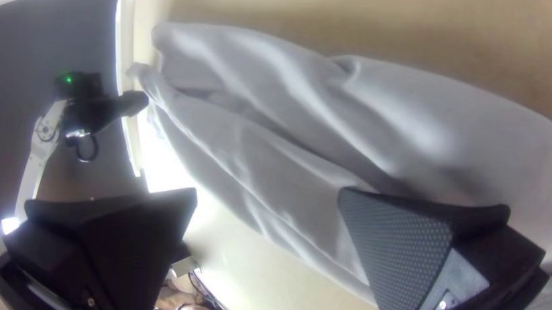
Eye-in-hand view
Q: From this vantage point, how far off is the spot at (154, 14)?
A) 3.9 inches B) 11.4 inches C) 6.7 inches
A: B)
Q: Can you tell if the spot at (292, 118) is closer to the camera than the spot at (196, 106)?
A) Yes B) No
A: A)
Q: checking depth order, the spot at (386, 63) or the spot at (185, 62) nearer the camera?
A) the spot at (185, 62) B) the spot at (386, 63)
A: B)
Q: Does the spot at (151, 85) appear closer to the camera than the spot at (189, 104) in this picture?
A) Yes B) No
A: B)
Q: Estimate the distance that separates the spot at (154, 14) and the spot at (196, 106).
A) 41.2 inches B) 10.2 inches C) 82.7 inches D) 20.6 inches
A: B)
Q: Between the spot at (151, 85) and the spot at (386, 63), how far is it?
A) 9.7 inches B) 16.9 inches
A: A)
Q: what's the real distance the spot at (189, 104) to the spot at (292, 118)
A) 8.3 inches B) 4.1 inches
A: B)
